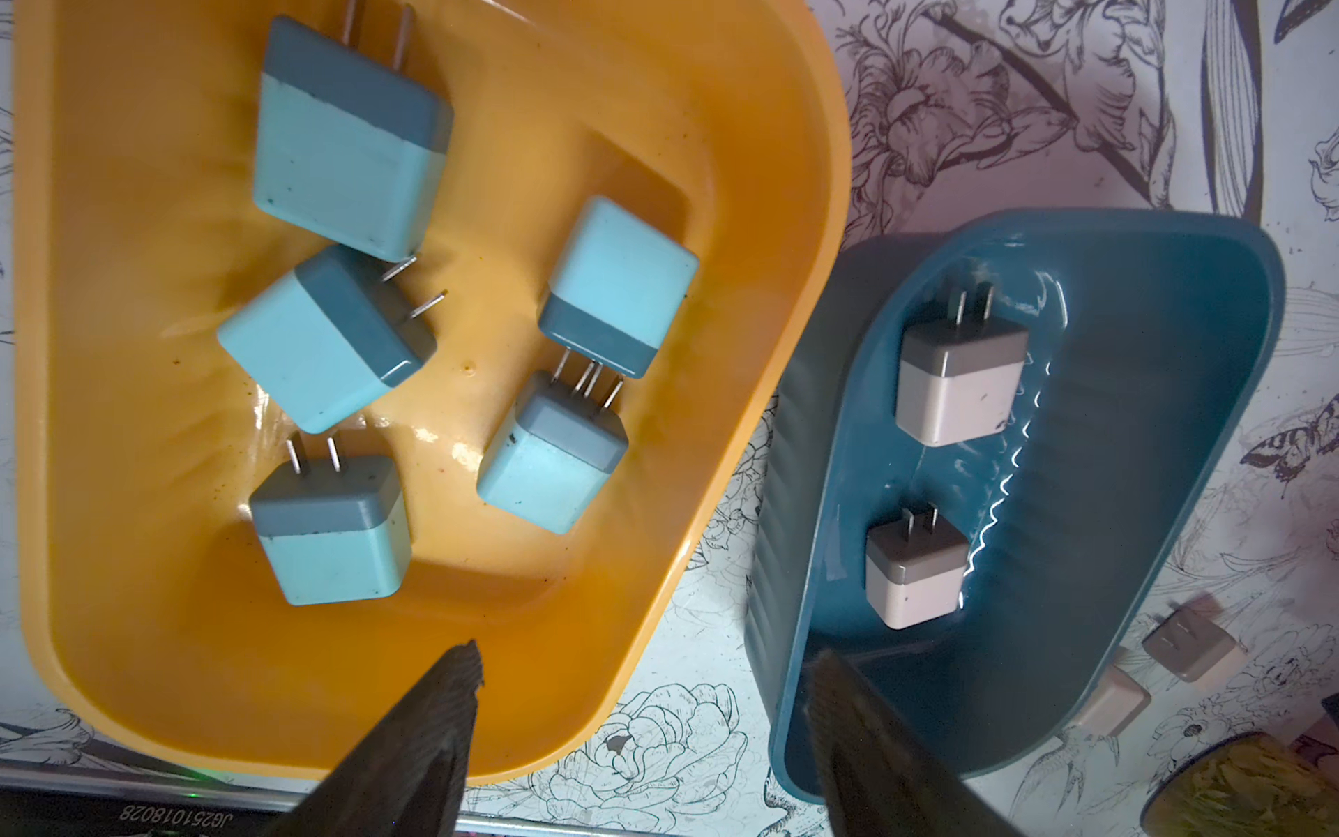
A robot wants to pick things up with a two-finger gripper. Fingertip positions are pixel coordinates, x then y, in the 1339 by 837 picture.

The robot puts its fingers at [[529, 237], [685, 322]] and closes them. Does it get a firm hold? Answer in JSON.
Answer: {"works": false, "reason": "blocked"}

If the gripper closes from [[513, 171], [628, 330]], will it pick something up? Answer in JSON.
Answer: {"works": false, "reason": "finger_hits_object"}

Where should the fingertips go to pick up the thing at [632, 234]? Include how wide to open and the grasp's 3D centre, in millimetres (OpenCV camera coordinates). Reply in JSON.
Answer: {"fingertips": [[593, 375], [653, 190]], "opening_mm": 67, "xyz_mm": [-11, -42, 173]}

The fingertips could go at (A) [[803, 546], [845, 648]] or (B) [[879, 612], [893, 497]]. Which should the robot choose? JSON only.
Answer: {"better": "B", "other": "misses"}

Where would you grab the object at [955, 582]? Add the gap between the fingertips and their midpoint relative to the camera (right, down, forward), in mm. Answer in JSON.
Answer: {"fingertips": [[847, 607], [960, 502]], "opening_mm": 80, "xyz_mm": [136, 73, 253]}

